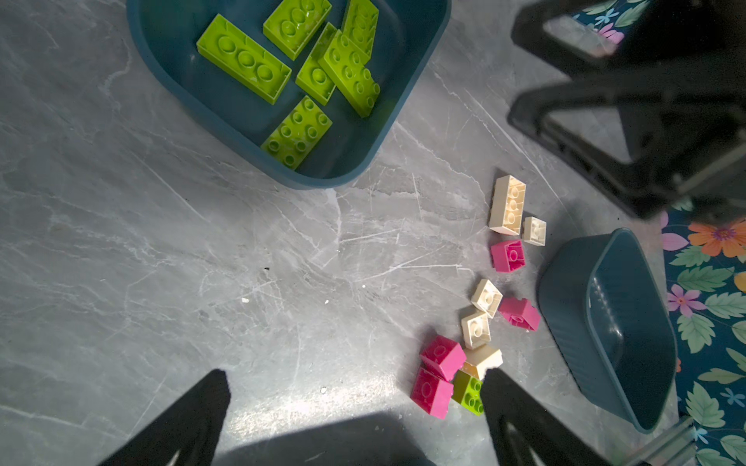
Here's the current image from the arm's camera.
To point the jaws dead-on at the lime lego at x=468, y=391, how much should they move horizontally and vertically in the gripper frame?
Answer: right: 11.9 centimeters / down: 17.7 centimeters
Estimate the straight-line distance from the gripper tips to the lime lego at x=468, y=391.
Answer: approximately 24.3 centimeters
